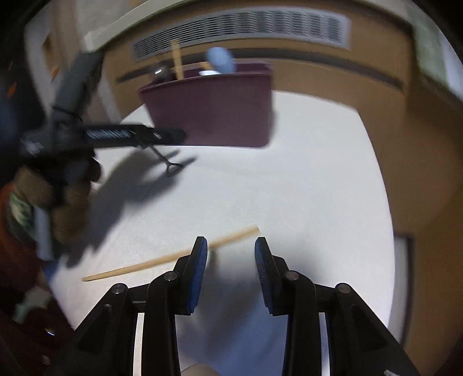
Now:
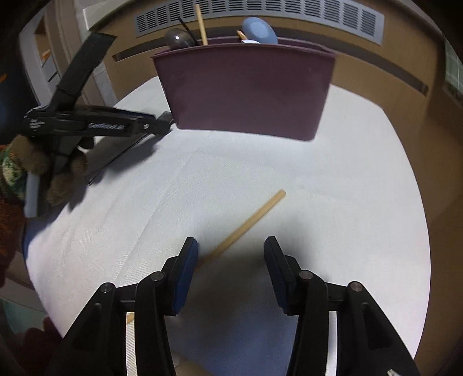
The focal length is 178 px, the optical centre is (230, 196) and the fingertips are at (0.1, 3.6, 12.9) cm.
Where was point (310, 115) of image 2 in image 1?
[258, 126]
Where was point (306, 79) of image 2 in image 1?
[253, 97]
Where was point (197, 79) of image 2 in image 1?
[172, 107]
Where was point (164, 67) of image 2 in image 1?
[148, 99]
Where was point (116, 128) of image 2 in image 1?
[118, 136]
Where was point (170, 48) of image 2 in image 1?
[152, 82]
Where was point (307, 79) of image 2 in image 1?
[254, 98]
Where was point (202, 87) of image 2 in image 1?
[176, 112]
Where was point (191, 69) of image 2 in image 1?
[167, 100]
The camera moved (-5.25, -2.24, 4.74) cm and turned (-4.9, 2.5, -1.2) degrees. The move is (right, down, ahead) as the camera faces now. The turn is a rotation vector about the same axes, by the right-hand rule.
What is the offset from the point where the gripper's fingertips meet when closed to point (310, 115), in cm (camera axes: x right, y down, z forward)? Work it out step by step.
Same point in image 1: (258, 126)
Lens distortion: too large to triangulate
Depth by eye: about 15.2 cm
Right of the camera: about 8.0 cm
Down from the camera: about -8.1 cm
From the fingertips = (right, down, depth) - fingertips = (8.0, -8.1, 15.2) - (0.1, 3.6, 12.9) = (7.9, -11.7, 2.3) cm
Between the fingers? no
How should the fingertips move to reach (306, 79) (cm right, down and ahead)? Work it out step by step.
Same point in image 1: (253, 97)
Lens distortion: too large to triangulate
Depth by eye: about 12.0 cm
Right of the camera: about 6.6 cm
Down from the camera: about -10.2 cm
From the fingertips = (right, down, depth) - fingertips = (6.6, -10.2, 12.0) - (0.1, 3.6, 12.9) = (6.5, -13.8, -0.9) cm
Between the fingers? no
